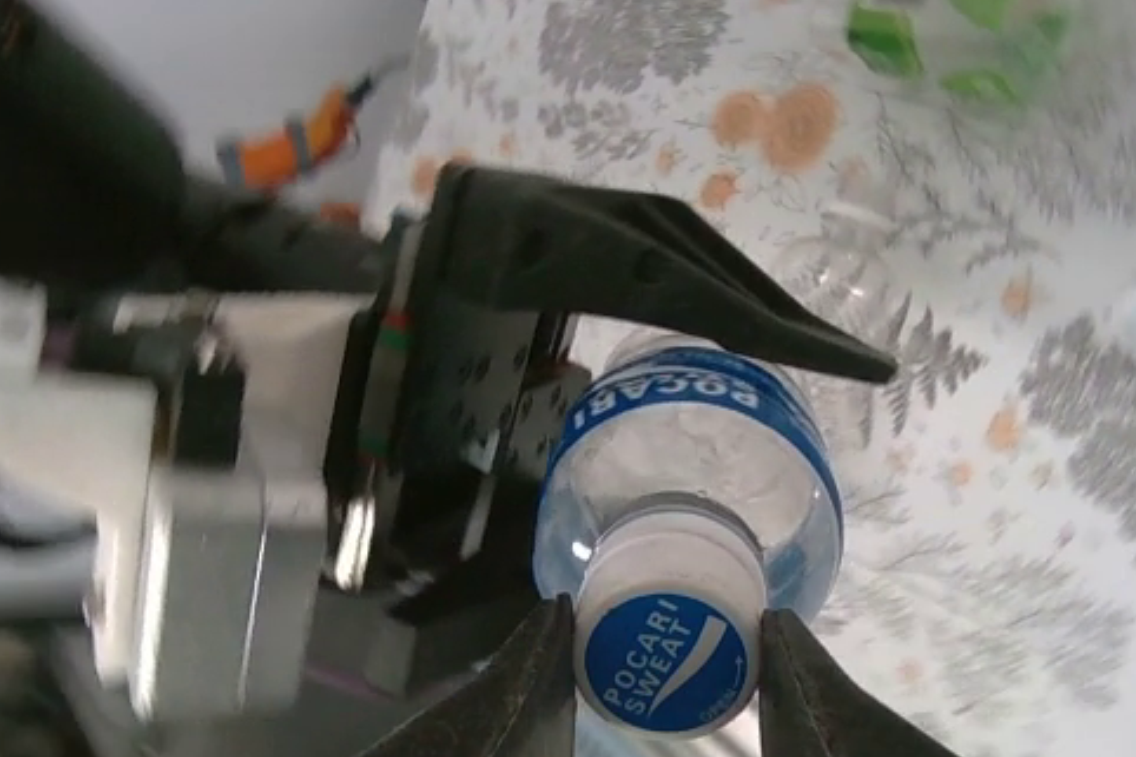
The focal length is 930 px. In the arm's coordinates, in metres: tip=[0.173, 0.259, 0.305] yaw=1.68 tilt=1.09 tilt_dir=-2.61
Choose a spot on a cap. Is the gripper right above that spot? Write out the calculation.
Cap: pixel (668, 637)
Where the gripper would land: (1122, 588)
Error right in the picture ≈ 0.015 m, after correcting for the viewing angle (in raw pixels, the point is left of the landing spot)
Error up in the picture ≈ -0.001 m
Picture right, in the arm's axes = (cos(yaw), sin(yaw)) = (cos(1.68), sin(1.68)) = (-0.109, 0.994)
Picture up, in the arm's axes = (-sin(yaw), cos(yaw)) = (-0.994, -0.109)
Move = error right * picture right + error up * picture up = 0.015 * (-0.109, 0.994) + (-0.001) * (-0.994, -0.109) = (-0.001, 0.015) m
New position = tip + move = (0.173, 0.259) + (-0.001, 0.015) = (0.172, 0.274) m
Distance to move = sqrt((-0.001)^2 + 0.015^2) = 0.015 m
Lined up (within 0.02 m)? 0.015 < 0.02, so yes
